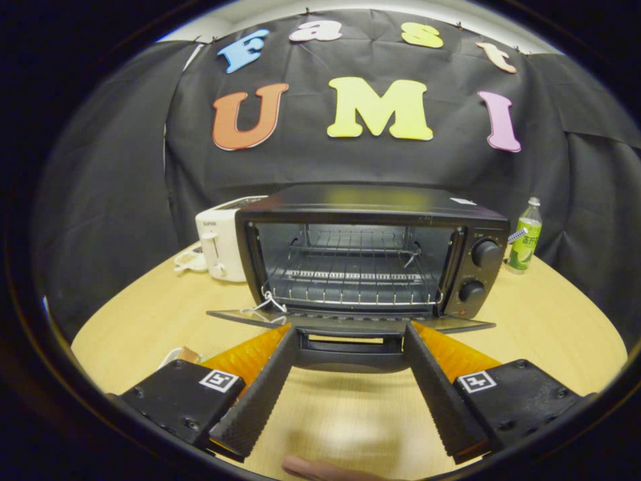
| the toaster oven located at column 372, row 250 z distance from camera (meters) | 0.418 |
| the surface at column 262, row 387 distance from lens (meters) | 0.071 |
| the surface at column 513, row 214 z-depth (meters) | 0.543 |
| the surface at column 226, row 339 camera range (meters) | 0.245 |
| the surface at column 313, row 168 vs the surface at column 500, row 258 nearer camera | surface at column 500, row 258 |
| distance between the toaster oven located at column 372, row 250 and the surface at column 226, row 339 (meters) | 0.321 |
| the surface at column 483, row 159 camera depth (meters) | 0.510 |
